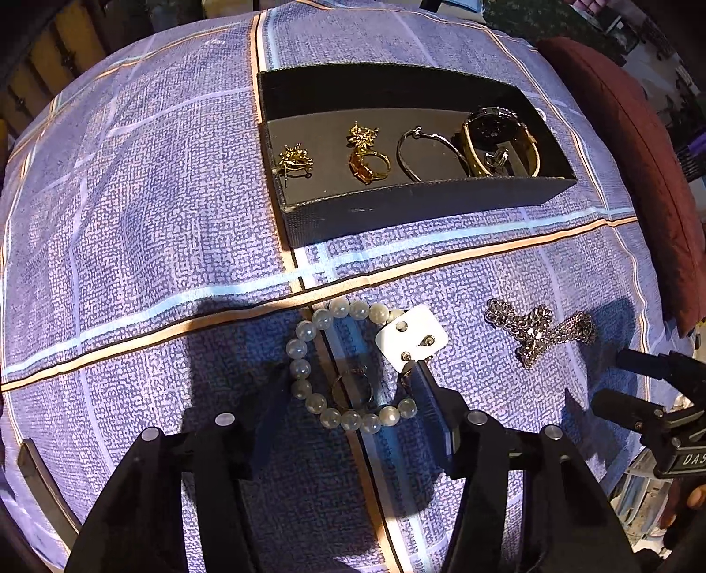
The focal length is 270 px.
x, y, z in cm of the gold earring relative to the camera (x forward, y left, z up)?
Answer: (13.8, 3.2, 7.6)
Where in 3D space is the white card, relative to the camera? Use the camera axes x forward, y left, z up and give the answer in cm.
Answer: (12.3, -2.8, -1.9)
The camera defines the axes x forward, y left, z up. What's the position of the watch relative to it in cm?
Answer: (16.1, -11.5, 12.0)
